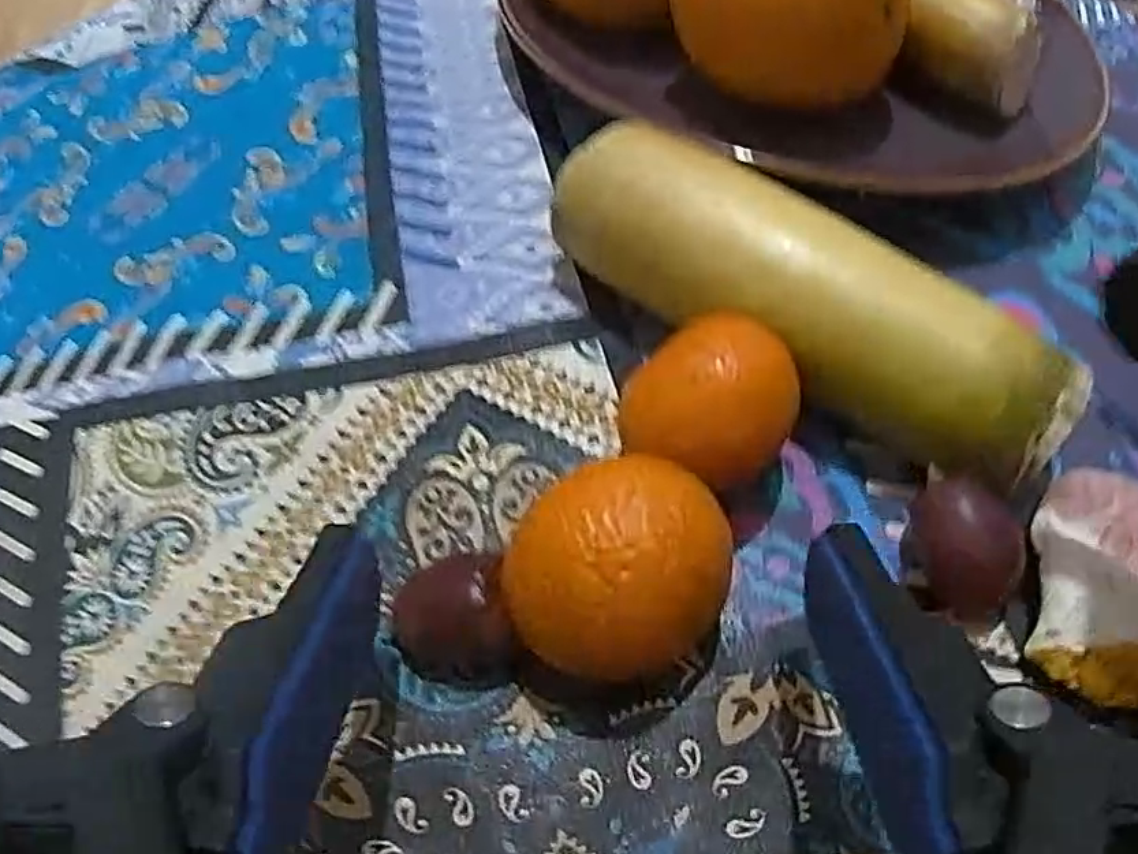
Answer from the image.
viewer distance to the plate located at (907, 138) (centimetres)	22
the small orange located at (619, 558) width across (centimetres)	4
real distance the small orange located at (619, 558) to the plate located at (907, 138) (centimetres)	16
